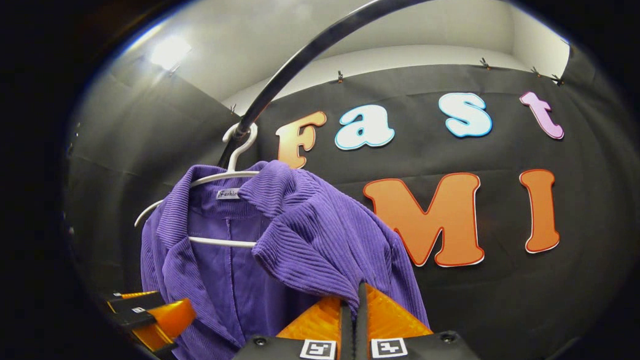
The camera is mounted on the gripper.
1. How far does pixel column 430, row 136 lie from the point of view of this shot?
about 60.0 centimeters
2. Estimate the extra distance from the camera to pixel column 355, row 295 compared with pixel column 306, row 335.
about 3.2 centimeters
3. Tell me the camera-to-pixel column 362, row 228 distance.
about 15.5 centimeters
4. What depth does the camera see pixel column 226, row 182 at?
about 26.2 centimeters
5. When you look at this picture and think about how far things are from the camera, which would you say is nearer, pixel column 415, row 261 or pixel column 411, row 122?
pixel column 415, row 261
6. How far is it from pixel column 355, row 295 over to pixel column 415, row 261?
about 51.5 centimeters
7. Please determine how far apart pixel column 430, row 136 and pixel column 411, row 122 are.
about 10.4 centimeters
